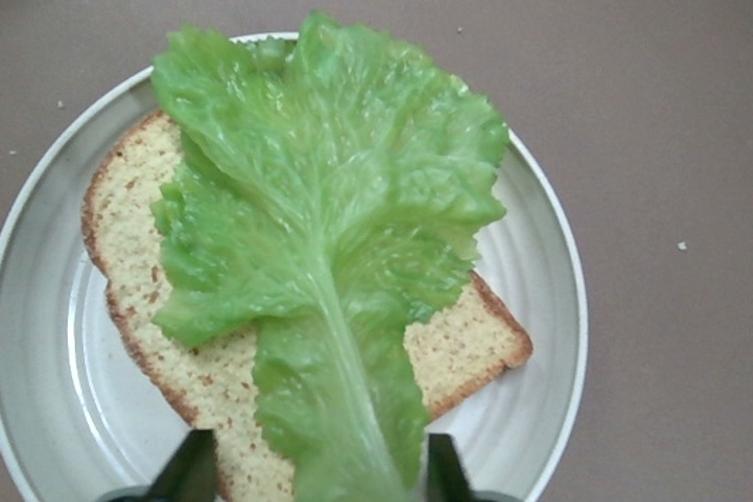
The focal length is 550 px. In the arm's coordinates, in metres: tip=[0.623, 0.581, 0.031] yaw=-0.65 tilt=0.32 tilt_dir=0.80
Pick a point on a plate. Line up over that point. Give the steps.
Plate: pixel (30, 341)
Going straight down, the gripper lands at: (323, 458)
Error right in the picture ≈ -0.101 m
Error up in the picture ≈ 0.037 m
Picture right, in the arm's axes = (cos(yaw), sin(yaw)) = (cos(-0.65), sin(-0.65)) = (0.796, -0.605)
Picture up, in the arm's axes = (-sin(yaw), cos(yaw)) = (0.605, 0.796)
Move = error right * picture right + error up * picture up = -0.101 * (0.796, -0.605) + 0.037 * (0.605, 0.796) = (-0.058, 0.091) m
Target = tip + move = (0.623, 0.581) + (-0.058, 0.091) = (0.565, 0.672) m
Length of the move = sqrt((-0.058)^2 + 0.091^2) = 0.108 m
Lined up to begin with (within 0.02 m)? 0.108 >= 0.02, so no
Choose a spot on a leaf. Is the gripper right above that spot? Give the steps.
Leaf: pixel (329, 231)
Going straight down, the gripper lands at: (323, 458)
Error right in the picture ≈ 0.003 m
Error up in the picture ≈ 0.067 m
Picture right, in the arm's axes = (cos(yaw), sin(yaw)) = (cos(-0.65), sin(-0.65)) = (0.796, -0.605)
Picture up, in the arm's axes = (-sin(yaw), cos(yaw)) = (0.605, 0.796)
Move = error right * picture right + error up * picture up = 0.003 * (0.796, -0.605) + 0.067 * (0.605, 0.796) = (0.043, 0.052) m
Target = tip + move = (0.623, 0.581) + (0.043, 0.052) = (0.666, 0.633) m
Length of the move = sqrt(0.043^2 + 0.052^2) = 0.067 m
Lined up (within 0.02 m)? 0.067 >= 0.02, so no
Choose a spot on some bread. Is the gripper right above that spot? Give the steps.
Bread: pixel (137, 258)
Going straight down, the gripper lands at: (323, 458)
Error right in the picture ≈ -0.063 m
Error up in the picture ≈ 0.064 m
Picture right, in the arm's axes = (cos(yaw), sin(yaw)) = (cos(-0.65), sin(-0.65)) = (0.796, -0.605)
Picture up, in the arm's axes = (-sin(yaw), cos(yaw)) = (0.605, 0.796)
Move = error right * picture right + error up * picture up = -0.063 * (0.796, -0.605) + 0.064 * (0.605, 0.796) = (-0.011, 0.089) m
Target = tip + move = (0.623, 0.581) + (-0.011, 0.089) = (0.612, 0.670) m
Length of the move = sqrt((-0.011)^2 + 0.089^2) = 0.090 m
Lined up (within 0.02 m)? 0.090 >= 0.02, so no
